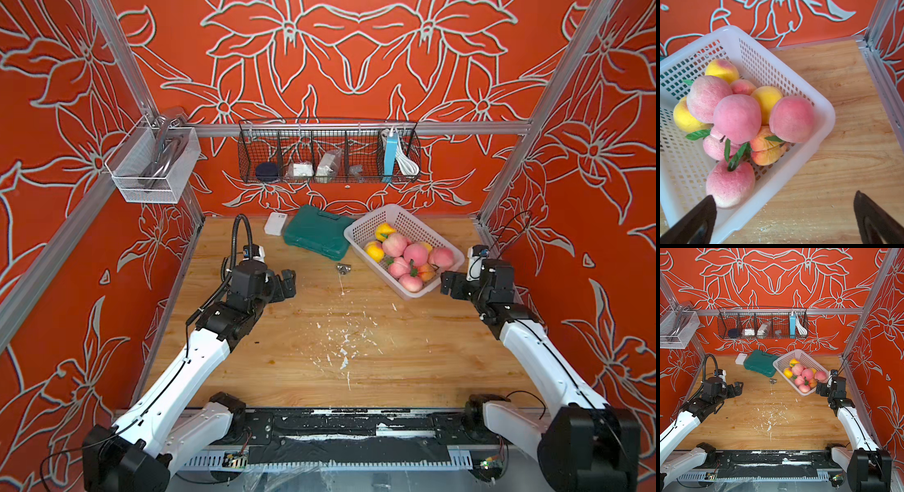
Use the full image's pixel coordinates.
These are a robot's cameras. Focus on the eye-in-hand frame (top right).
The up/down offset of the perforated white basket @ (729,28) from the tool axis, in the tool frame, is one hundred nineteen millimetres up.
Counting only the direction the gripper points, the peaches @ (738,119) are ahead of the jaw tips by one hundred twenty-two millimetres.
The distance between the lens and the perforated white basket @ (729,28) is three hundred forty-six millimetres.
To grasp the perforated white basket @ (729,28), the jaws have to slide left.
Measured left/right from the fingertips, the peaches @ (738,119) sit seventy millimetres to the left.
